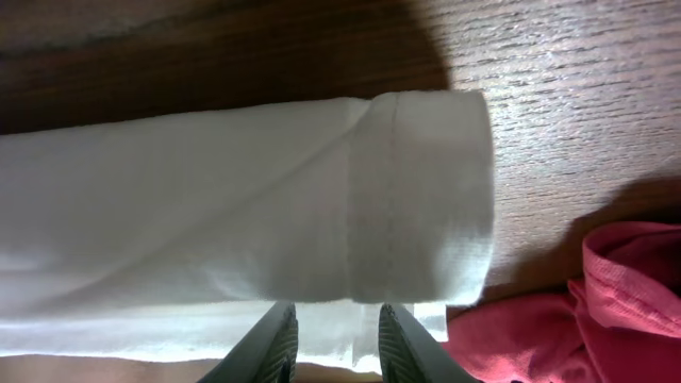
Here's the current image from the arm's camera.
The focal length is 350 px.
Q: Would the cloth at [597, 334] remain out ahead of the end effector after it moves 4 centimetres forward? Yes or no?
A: No
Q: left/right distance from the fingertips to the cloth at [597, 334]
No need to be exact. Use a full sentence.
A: The horizontal offset in the image from the tool tip to the cloth at [597, 334] is 4 inches to the right.
